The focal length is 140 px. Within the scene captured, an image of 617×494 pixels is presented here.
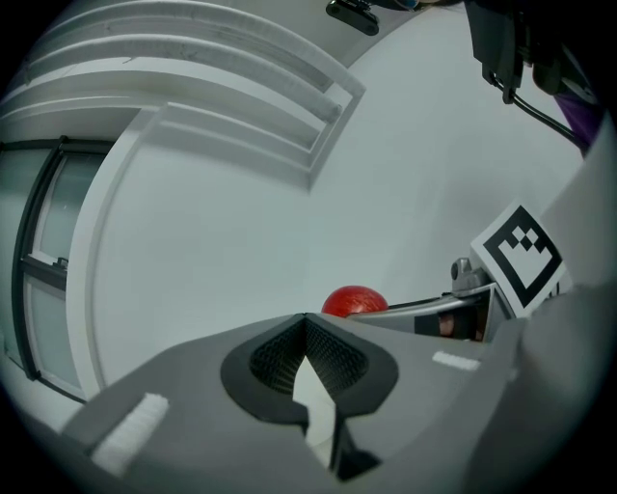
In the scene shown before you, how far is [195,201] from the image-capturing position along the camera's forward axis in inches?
19.85

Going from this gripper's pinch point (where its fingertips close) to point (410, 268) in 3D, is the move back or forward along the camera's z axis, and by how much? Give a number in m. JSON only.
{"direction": "forward", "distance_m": 0.257}

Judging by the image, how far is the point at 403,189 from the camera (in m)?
0.40

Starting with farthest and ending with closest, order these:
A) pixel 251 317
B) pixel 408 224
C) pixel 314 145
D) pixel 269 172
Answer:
pixel 314 145
pixel 269 172
pixel 251 317
pixel 408 224

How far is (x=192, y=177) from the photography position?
505mm

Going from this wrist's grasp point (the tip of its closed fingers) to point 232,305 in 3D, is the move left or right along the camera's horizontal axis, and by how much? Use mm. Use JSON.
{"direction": "left", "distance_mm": 308}

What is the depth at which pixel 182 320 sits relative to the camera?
0.40 m

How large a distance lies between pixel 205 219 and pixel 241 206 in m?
0.17

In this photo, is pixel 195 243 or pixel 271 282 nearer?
pixel 195 243

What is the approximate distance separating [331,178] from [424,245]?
558mm

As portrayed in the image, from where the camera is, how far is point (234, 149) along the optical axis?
2.103 feet

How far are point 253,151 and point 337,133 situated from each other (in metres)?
0.50

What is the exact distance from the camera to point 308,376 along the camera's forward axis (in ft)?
1.25

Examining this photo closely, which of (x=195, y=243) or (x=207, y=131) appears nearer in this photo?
(x=195, y=243)

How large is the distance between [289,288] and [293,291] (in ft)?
0.08

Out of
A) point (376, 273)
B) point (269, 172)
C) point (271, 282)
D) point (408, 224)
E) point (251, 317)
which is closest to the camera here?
point (408, 224)

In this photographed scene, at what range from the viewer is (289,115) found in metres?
0.74

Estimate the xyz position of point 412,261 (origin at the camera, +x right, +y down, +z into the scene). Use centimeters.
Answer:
(29.6, 4.3, 36.5)

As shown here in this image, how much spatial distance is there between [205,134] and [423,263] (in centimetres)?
108.5

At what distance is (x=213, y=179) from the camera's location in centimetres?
56.1

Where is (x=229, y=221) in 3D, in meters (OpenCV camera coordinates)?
(-0.337, -0.109, 0.578)

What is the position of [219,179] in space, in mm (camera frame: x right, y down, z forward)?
(-410, -308, 576)

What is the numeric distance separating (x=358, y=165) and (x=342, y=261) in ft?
1.40

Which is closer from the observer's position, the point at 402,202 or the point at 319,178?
the point at 402,202

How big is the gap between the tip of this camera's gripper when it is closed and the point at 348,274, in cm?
46.5

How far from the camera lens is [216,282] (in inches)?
19.80

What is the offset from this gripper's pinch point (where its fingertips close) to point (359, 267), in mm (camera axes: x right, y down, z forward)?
(177, 23, 403)
